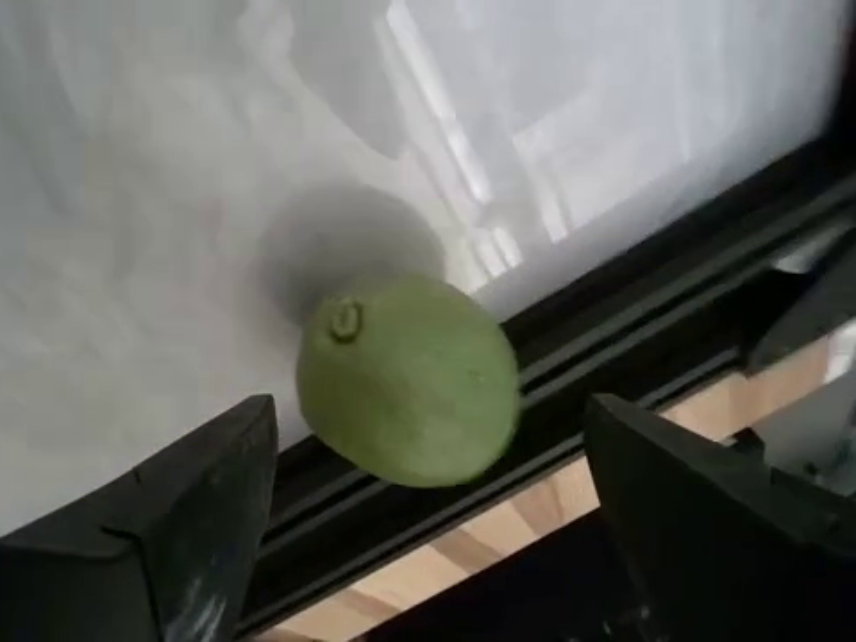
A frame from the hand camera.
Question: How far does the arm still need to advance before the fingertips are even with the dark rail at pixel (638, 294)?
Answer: 8.2 centimetres

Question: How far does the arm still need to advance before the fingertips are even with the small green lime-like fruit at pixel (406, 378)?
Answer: 1.3 centimetres

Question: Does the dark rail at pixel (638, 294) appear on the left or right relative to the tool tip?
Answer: right

